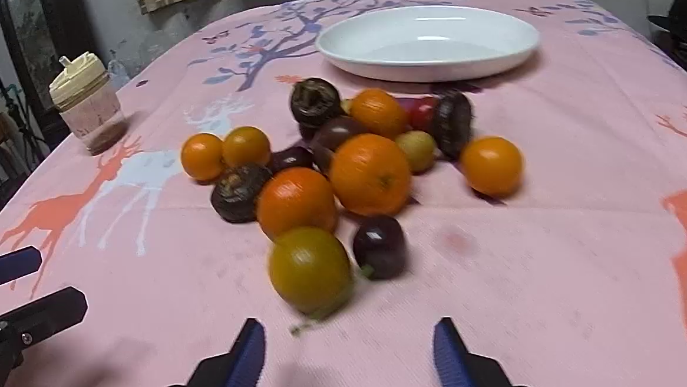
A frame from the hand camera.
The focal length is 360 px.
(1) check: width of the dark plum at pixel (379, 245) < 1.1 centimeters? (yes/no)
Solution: no
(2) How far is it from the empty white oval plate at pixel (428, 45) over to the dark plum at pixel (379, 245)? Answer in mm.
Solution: 340 millimeters
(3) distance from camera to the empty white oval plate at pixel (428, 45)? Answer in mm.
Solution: 394 millimeters
